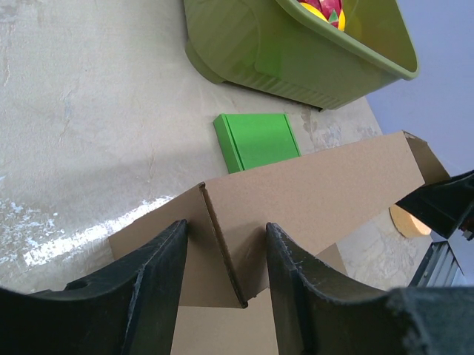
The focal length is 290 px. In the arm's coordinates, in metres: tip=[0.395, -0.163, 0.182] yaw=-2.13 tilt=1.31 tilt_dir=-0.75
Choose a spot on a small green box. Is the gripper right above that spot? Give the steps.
Small green box: pixel (254, 140)
Going straight down, the gripper lands at: (225, 227)
Offset right in the picture ≈ 0.134 m
Offset up in the picture ≈ 0.170 m
Picture right, in the arm's axes = (cos(yaw), sin(yaw)) = (cos(-2.13), sin(-2.13)) = (-0.531, -0.848)
Picture up, in the arm's axes = (-sin(yaw), cos(yaw)) = (0.848, -0.531)
Move = offset right × picture right + offset up × picture up = 0.134 × (-0.531, -0.848) + 0.170 × (0.848, -0.531) = (0.073, -0.204) m
Target = tip + move = (0.395, -0.163) + (0.073, -0.204) = (0.468, -0.367) m
Distance to move = √(0.073² + (-0.204)²) = 0.217 m
Lined up (within 0.02 m)? 0.217 ≥ 0.02, so no
